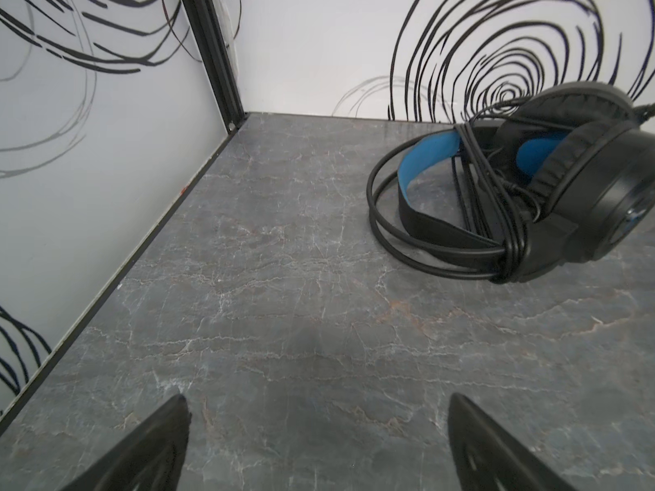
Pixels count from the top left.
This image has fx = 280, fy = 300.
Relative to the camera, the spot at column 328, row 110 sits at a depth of 0.472 meters.
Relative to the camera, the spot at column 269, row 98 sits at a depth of 0.485 meters.
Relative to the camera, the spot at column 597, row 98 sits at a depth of 0.227 meters.
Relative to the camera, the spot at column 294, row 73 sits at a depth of 0.450 meters.
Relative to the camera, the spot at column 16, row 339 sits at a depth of 0.244 meters.
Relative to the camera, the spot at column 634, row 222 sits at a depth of 0.213 meters.
